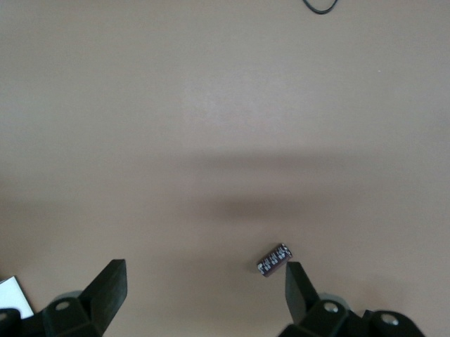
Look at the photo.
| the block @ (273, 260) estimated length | 6.6 cm. |
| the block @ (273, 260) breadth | 3.0 cm. |
